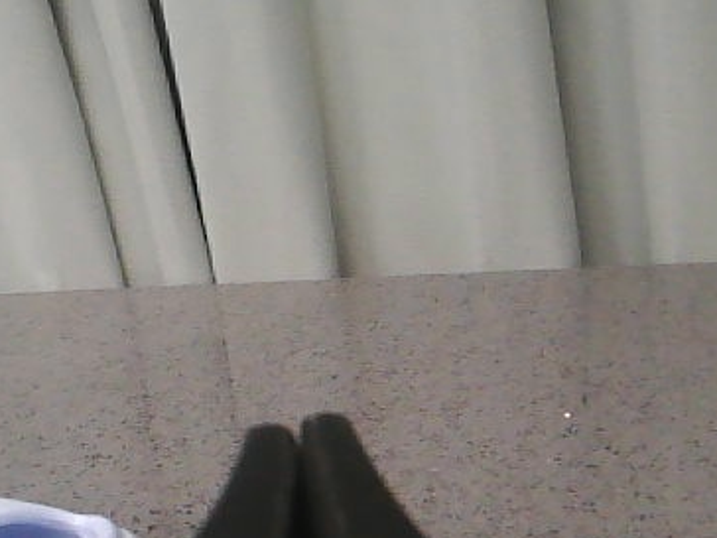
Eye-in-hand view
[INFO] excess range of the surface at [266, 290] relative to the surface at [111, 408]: 15.6 cm.
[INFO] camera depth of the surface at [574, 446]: 43.7 cm.
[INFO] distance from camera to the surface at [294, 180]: 67.5 cm.
